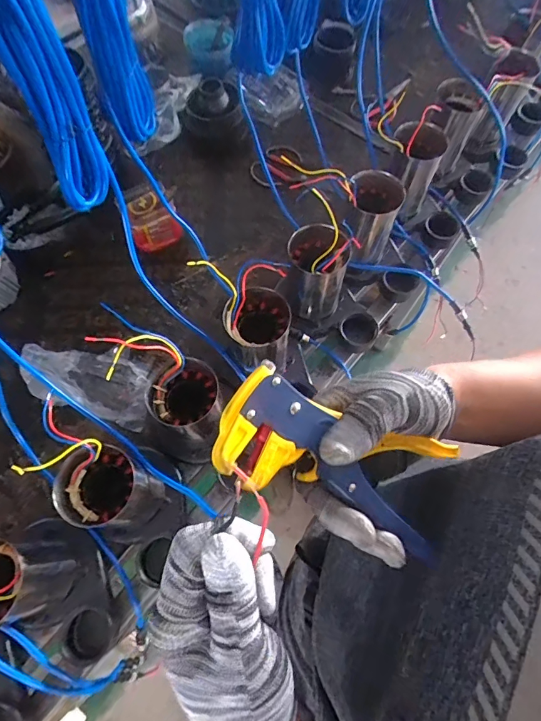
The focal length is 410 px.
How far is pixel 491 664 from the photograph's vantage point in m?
0.204

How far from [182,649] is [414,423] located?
0.182 metres

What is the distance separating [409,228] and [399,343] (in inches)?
33.63

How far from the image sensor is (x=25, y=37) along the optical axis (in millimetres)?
330

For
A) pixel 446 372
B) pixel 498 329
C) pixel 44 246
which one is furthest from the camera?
pixel 498 329

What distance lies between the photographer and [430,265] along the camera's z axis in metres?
0.800

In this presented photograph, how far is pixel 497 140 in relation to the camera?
855 mm

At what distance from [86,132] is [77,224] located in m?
0.415

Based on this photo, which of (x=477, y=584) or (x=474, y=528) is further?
(x=474, y=528)

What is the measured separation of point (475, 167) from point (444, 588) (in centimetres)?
87.5

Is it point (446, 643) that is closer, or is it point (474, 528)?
point (446, 643)

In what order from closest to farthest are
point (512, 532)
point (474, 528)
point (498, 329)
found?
point (512, 532) → point (474, 528) → point (498, 329)

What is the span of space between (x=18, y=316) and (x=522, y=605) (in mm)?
847

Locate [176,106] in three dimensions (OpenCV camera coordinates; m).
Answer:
(-0.200, -0.541, 0.879)

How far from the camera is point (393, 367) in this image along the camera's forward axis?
1645 mm

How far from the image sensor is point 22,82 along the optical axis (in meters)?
0.358

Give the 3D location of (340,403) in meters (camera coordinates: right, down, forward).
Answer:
(0.047, 0.029, 0.280)

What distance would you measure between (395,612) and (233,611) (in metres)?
0.146

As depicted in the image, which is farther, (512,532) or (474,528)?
(474,528)

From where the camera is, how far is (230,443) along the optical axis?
0.780 feet

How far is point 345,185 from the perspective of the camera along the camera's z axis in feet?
2.095

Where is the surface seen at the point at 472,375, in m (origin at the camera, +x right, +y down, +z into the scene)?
(0.159, 0.012, 0.327)

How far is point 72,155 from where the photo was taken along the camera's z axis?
422 millimetres
